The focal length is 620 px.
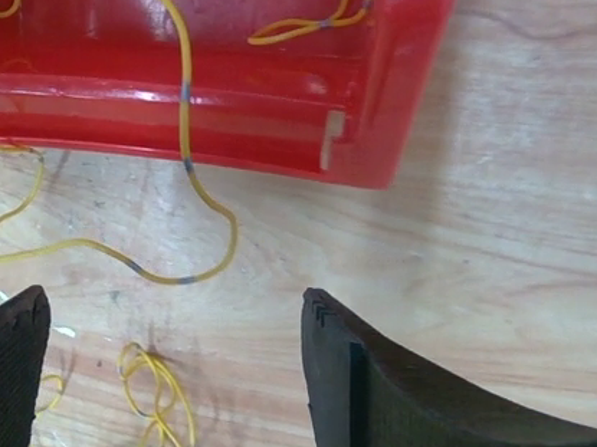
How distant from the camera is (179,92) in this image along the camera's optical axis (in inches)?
5.13

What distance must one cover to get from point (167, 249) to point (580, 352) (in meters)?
0.123

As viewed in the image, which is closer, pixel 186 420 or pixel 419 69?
pixel 419 69

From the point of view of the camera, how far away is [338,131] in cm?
12.9

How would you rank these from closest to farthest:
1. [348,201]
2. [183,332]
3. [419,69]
[419,69]
[348,201]
[183,332]

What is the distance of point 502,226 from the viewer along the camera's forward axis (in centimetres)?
17.7

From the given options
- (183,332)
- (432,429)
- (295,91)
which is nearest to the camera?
(432,429)

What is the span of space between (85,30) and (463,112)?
0.106 metres

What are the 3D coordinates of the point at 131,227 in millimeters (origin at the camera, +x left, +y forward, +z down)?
(53, 192, 1)

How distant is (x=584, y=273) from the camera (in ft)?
0.587

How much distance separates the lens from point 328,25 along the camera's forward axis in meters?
0.162

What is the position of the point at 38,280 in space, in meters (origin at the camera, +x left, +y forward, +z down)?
(0.090, 0.203, 0.020)

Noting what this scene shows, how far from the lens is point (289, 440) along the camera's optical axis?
0.210 m

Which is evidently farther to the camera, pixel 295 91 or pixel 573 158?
pixel 573 158

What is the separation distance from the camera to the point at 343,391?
0.356 feet

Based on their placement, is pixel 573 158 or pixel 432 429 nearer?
pixel 432 429

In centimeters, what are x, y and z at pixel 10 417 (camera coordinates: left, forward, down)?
(5.4, 11.0, 3.7)

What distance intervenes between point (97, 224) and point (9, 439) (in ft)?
0.308

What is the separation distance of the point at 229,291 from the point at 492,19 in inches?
4.14

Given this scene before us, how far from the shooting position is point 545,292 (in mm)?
182

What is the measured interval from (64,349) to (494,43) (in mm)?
167

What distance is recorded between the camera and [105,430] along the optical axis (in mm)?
221

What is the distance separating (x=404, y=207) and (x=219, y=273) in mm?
59
